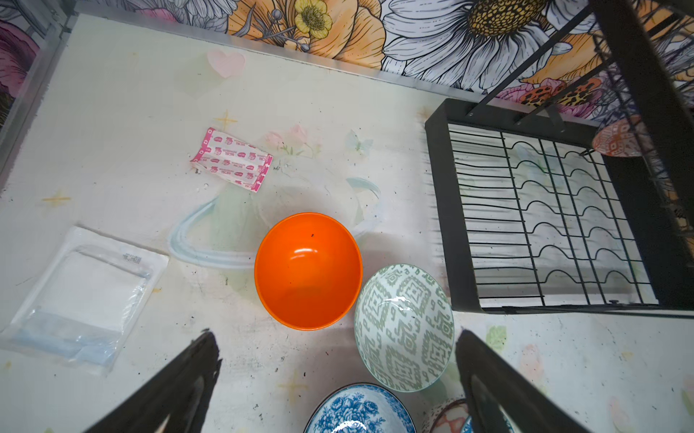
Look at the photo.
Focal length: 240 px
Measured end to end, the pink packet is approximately 3.5 inches.
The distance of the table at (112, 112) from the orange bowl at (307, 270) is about 12.0 inches.
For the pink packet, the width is 2.1 inches.
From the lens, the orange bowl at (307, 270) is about 11.9 inches away.
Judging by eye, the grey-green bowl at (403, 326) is 12.3 inches from the camera.
